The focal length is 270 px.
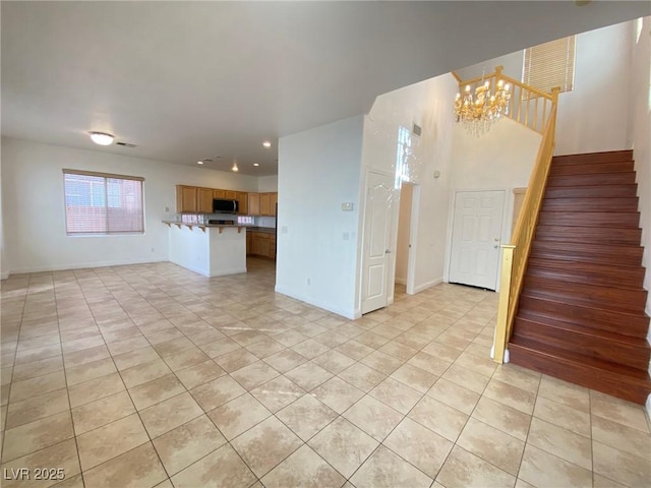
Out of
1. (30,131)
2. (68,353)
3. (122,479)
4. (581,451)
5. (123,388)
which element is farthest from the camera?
(30,131)

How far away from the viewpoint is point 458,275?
5.80 m

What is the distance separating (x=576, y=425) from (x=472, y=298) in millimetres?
3132

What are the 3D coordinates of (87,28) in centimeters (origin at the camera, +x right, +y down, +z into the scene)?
(-179, -162, 200)

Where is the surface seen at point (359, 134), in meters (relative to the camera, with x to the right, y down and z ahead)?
(0.45, -1.43, 3.49)

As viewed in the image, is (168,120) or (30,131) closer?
(168,120)

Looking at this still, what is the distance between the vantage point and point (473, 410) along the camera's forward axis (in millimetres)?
2035

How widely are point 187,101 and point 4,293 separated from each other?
4.39 meters

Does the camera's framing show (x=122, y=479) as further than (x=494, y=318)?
No

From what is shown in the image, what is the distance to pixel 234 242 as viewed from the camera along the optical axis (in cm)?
622

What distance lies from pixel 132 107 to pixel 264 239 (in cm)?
553

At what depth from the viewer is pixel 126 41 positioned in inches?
84.0

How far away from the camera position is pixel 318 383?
7.52 ft

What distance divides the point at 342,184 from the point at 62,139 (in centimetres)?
572

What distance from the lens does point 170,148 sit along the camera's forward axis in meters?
5.67

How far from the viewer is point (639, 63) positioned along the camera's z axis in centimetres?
398

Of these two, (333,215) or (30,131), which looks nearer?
(333,215)

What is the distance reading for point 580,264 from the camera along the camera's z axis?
312cm

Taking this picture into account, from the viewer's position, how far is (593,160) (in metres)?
4.26

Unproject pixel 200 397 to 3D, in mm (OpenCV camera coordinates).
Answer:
(-975, 1198, 2084)

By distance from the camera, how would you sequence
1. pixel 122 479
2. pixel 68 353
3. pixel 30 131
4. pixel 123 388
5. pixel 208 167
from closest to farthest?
1. pixel 122 479
2. pixel 123 388
3. pixel 68 353
4. pixel 30 131
5. pixel 208 167

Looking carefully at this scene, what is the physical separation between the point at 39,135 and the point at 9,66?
133 inches

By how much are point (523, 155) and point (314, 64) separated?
4633 millimetres
